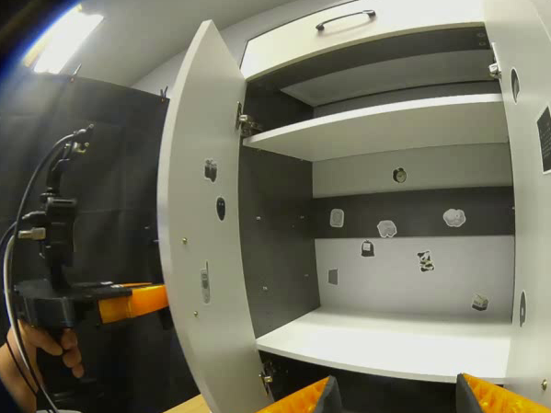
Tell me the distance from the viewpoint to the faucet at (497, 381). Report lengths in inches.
Can't see any faucet.
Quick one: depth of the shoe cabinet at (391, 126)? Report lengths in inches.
17.2
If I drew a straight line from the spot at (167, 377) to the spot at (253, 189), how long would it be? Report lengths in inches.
33.5
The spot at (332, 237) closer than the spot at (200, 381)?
No.
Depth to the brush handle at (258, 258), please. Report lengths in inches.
Not in view.
